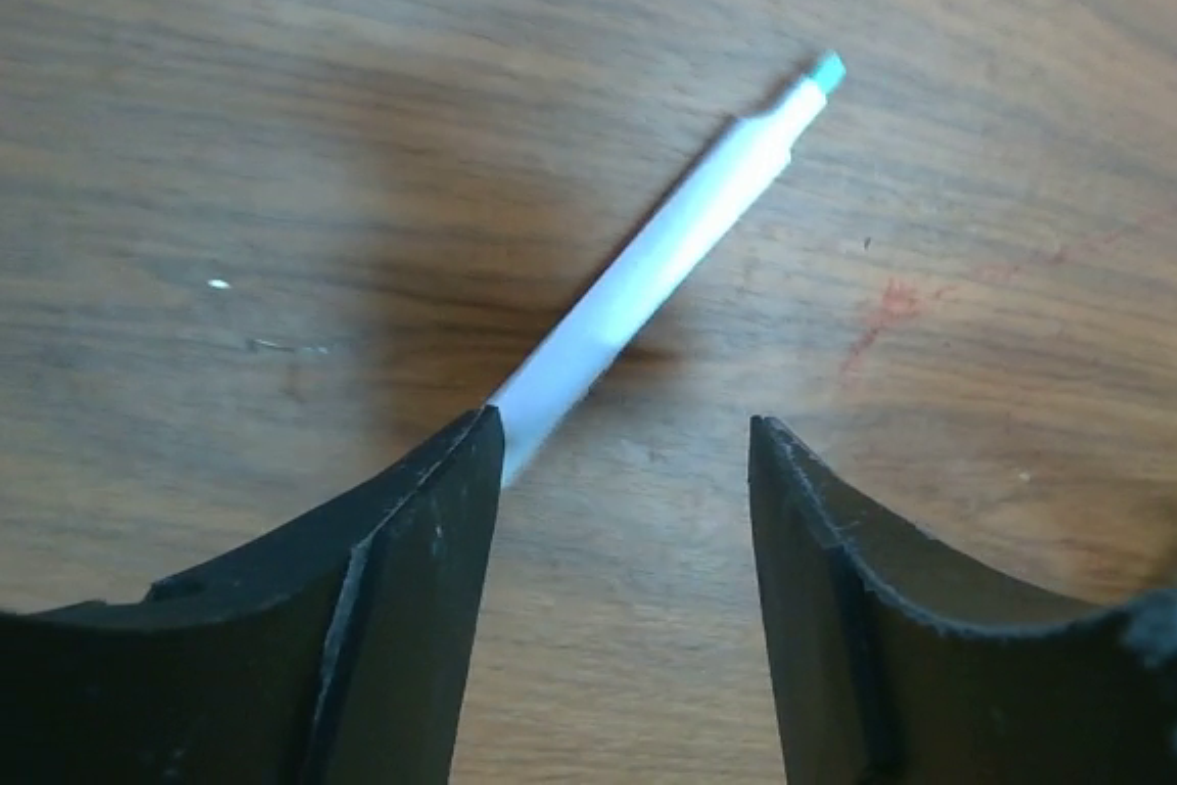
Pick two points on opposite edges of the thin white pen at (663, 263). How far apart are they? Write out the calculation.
Real span: about 1.3 cm
Edges: (634, 238), (682, 280)
Span in pixels = sqrt((682 - 634)^2 + (280 - 238)^2) = 64 px
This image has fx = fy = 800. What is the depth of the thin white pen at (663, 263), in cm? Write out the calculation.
Distance = focal length * real span / span in pixels = 800 * 1.3 / 64 = 16.2 cm
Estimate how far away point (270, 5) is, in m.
0.14
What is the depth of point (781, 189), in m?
0.17
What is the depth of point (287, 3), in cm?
13.6
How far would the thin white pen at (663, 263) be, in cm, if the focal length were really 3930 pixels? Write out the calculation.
Distance = focal length * real span / span in pixels = 3930 * 1.3 / 64 = 79.8 cm
